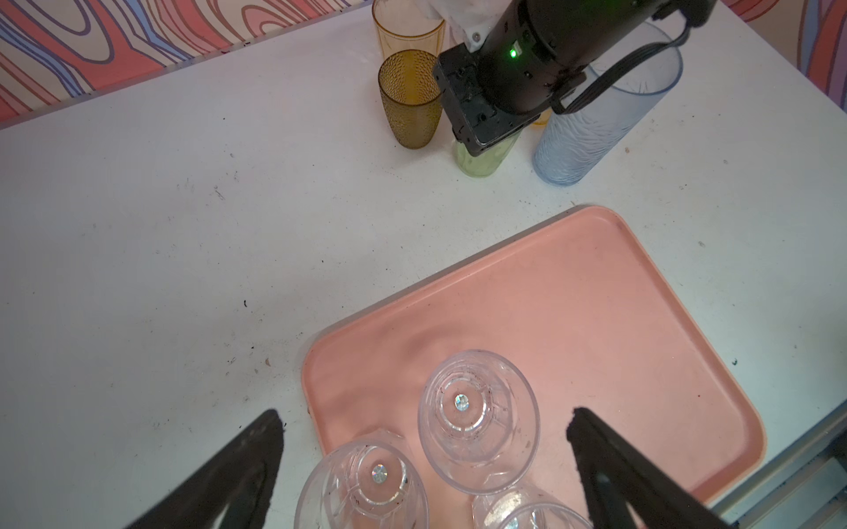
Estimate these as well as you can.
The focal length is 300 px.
Can you confirm the jaws are lined up with the short brown-amber dimpled tumbler at (407, 109) to within 5 centimeters? Answer: No
In this wrist-cam shot, is the salmon-pink tray at (566, 302) right of the fingers? Answer: Yes
gripper pushed 14 centimeters where it points... still short of the salmon-pink tray at (566, 302)? Answer: Yes
How much more must the gripper move forward for its fingers to be level with the short brown-amber dimpled tumbler at (407, 109)? [cm] Answer: Roughly 27.2 centimeters
